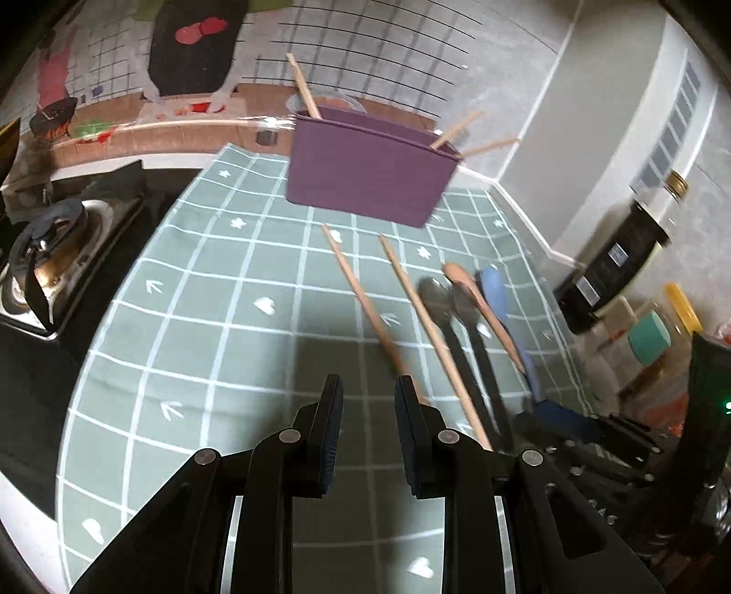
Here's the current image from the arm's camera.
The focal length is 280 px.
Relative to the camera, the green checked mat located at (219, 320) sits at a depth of 18.5 cm.
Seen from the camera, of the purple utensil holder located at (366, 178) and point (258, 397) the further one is the purple utensil holder located at (366, 178).
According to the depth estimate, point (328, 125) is 23.0 cm from the camera.
